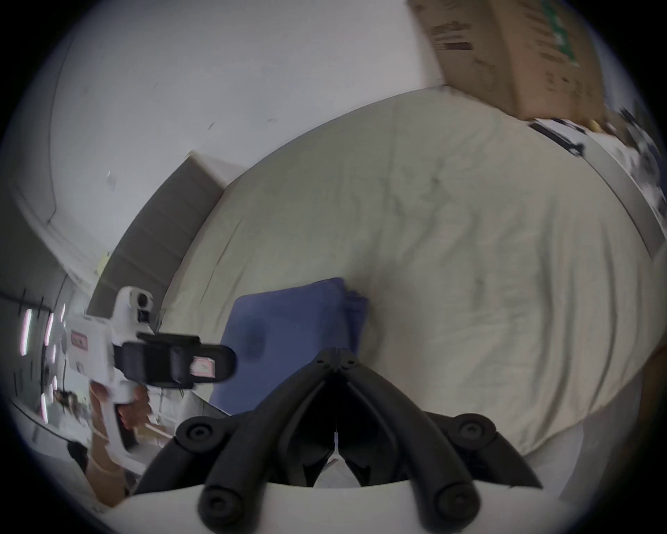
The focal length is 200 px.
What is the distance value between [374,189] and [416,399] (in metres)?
0.342

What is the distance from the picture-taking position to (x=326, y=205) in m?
0.396

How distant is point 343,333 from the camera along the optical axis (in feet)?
0.716

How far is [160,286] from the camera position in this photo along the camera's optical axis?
0.715 metres

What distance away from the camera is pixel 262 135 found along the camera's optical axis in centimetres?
93.5

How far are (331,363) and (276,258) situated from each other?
12.71 inches

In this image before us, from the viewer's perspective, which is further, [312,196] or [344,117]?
[344,117]

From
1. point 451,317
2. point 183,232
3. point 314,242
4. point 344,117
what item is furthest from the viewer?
point 183,232

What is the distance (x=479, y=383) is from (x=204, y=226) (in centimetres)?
118.0

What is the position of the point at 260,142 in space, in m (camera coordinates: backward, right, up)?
(-0.972, -0.431, 0.742)

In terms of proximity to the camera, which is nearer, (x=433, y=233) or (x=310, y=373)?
(x=310, y=373)

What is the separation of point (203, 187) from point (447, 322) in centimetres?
139.0

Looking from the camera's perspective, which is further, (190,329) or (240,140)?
(240,140)

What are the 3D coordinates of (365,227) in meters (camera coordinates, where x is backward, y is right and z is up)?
(-0.310, 0.052, 0.064)

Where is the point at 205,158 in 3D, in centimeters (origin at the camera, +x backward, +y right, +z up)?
(-102.6, -86.5, 74.2)

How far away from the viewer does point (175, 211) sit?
840mm

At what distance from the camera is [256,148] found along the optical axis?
1.004 metres

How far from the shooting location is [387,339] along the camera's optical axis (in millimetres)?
207

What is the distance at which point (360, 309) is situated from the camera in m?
0.230

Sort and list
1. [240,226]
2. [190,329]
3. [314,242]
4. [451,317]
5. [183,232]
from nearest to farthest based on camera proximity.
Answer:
1. [451,317]
2. [314,242]
3. [190,329]
4. [240,226]
5. [183,232]

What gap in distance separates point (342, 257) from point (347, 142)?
458 millimetres

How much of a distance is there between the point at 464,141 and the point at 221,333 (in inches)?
25.91

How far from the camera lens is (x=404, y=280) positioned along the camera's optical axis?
234 millimetres
